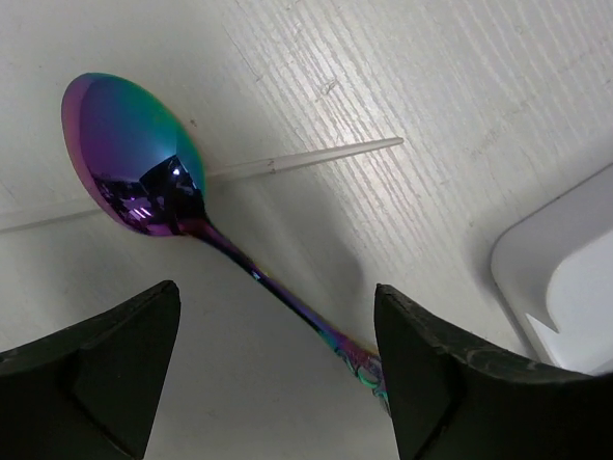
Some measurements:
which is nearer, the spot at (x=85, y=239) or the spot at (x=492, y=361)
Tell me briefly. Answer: Looks like the spot at (x=492, y=361).
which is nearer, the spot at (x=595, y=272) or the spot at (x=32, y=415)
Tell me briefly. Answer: Looks like the spot at (x=32, y=415).
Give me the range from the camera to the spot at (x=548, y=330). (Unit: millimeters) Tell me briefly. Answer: I'd say 164 mm.
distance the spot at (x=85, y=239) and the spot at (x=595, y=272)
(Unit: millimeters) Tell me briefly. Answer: Best guess: 184 mm.
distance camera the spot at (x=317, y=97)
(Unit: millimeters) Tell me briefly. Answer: 148 mm or so.
